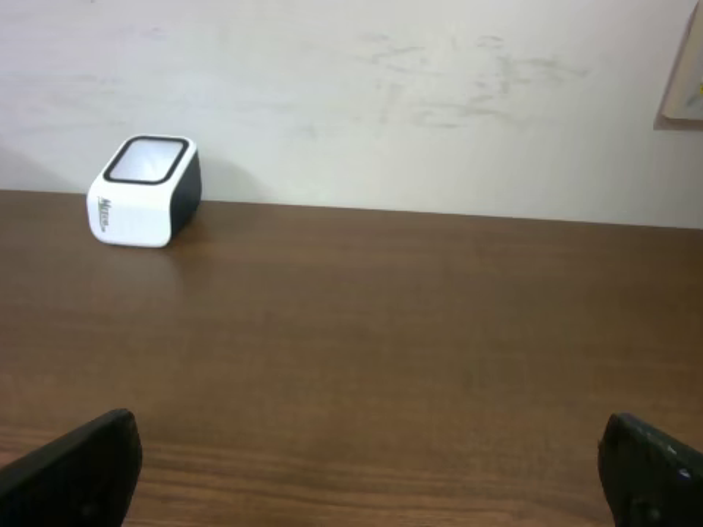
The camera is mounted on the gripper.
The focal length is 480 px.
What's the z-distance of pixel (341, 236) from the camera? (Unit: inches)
Estimated at 22 inches.

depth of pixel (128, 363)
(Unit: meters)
I'd estimate 0.36 meters.

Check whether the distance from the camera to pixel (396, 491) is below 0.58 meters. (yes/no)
yes

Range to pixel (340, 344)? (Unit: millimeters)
I'd estimate 389 millimeters.

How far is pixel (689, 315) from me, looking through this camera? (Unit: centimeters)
44 centimeters from the camera.

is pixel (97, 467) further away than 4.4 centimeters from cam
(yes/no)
yes

